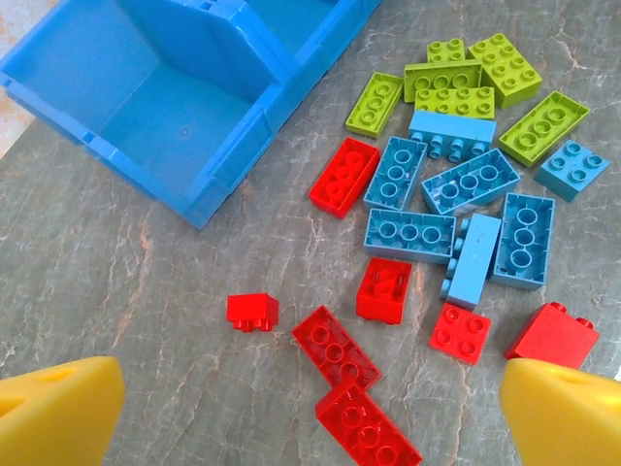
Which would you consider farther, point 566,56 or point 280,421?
point 566,56

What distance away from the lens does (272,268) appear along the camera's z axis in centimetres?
32.7

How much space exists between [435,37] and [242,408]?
38.4 centimetres

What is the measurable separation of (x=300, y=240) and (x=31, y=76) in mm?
311

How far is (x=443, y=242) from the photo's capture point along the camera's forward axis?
0.281 m

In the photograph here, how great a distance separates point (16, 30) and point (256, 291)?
1.512 ft

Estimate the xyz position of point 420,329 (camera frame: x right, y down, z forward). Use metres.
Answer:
(0.084, 0.070, 0.278)

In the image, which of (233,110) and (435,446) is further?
(233,110)

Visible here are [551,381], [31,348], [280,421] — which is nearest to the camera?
[551,381]

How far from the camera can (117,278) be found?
0.364 metres

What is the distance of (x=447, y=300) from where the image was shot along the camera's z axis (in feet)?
0.856

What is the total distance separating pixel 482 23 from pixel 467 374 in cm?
32.6

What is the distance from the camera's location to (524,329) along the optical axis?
24.4 centimetres

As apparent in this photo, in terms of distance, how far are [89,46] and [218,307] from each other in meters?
0.310

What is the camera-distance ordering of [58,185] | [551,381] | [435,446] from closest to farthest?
[551,381], [435,446], [58,185]

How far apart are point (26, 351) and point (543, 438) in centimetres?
42.7

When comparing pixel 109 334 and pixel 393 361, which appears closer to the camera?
pixel 393 361

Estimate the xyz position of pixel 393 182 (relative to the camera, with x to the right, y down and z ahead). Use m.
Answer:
(0.070, -0.042, 0.305)

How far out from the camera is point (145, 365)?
0.323m

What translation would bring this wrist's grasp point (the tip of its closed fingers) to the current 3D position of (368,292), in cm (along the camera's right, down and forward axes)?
(4.4, 0.7, 18.0)

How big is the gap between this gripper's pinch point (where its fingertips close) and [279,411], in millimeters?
212

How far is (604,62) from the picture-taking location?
320 millimetres

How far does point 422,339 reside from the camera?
27.5 cm

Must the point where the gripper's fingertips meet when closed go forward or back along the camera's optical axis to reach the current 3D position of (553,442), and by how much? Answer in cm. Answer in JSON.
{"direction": "back", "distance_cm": 1.8}

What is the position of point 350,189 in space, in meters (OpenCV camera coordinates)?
(0.036, -0.036, 0.310)

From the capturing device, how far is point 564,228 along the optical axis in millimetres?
279

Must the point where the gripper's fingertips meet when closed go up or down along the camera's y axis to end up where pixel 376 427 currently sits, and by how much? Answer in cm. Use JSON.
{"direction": "down", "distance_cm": 8.5}
